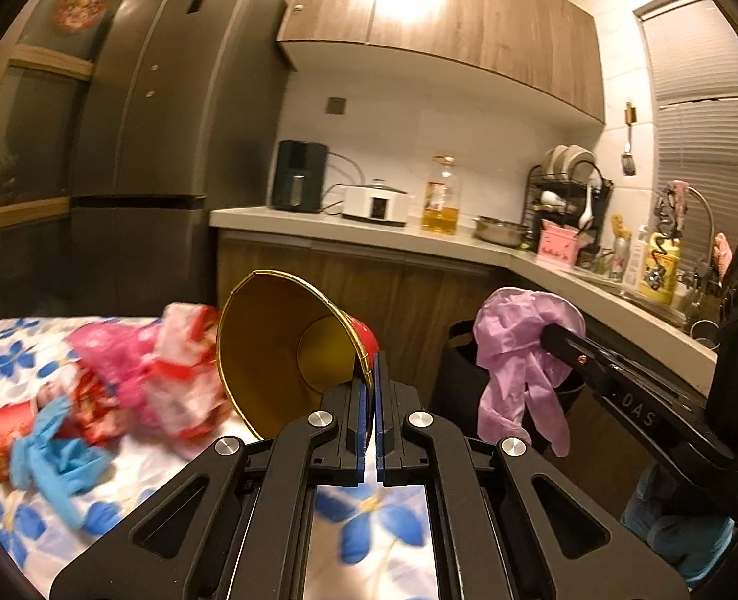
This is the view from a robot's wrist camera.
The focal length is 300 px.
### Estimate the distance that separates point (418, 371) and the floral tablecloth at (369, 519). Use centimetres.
86.8

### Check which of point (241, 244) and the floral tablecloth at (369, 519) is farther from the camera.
point (241, 244)

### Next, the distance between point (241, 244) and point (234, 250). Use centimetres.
3.0

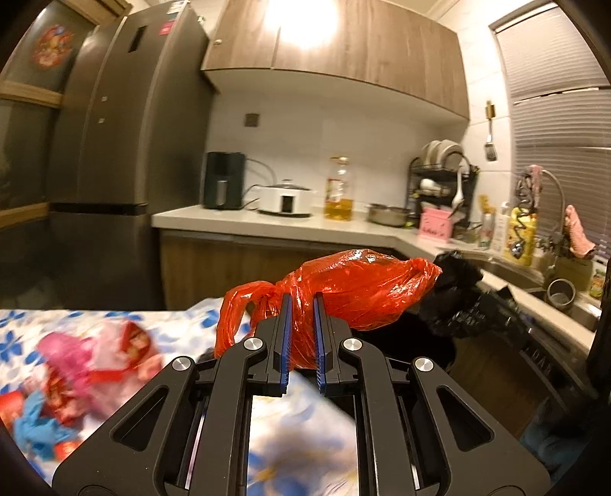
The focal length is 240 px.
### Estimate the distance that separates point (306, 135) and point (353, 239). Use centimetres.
79.2

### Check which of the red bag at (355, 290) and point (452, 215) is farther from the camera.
point (452, 215)

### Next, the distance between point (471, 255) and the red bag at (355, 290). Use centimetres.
92.9

